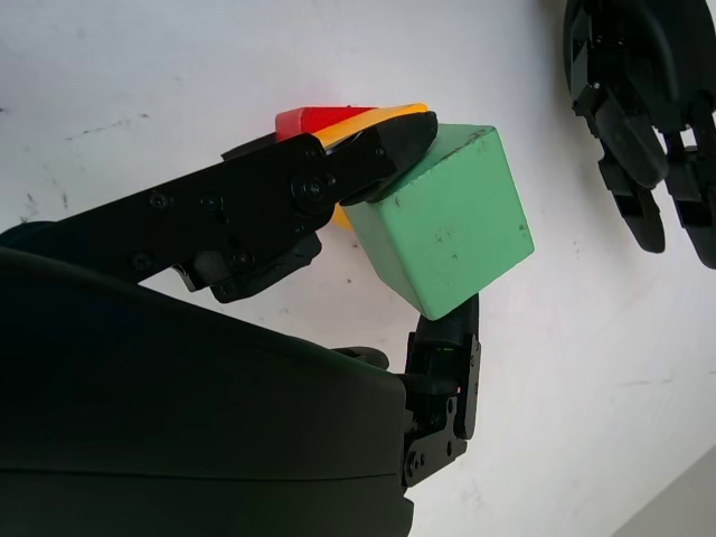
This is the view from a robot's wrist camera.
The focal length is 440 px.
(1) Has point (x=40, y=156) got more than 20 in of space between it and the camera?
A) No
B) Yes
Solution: A
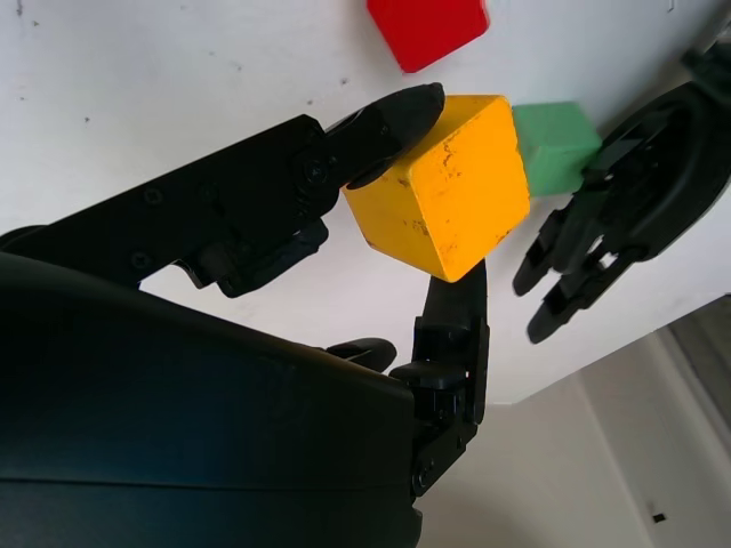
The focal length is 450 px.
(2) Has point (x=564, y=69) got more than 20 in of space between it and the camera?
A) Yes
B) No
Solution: B
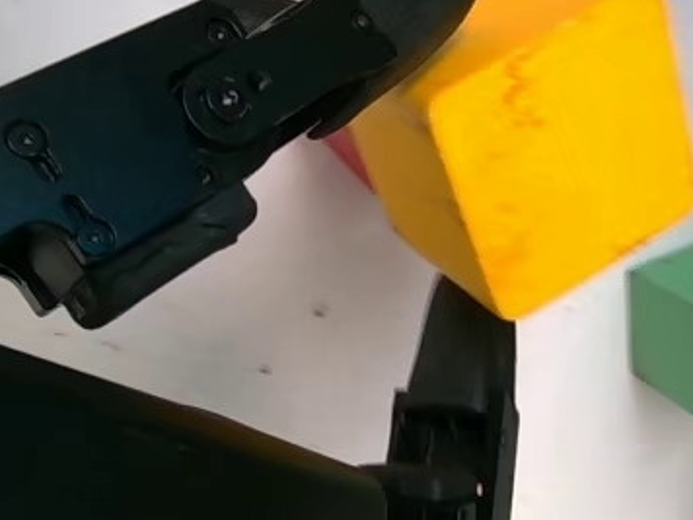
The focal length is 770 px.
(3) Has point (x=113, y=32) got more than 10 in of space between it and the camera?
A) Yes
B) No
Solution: B
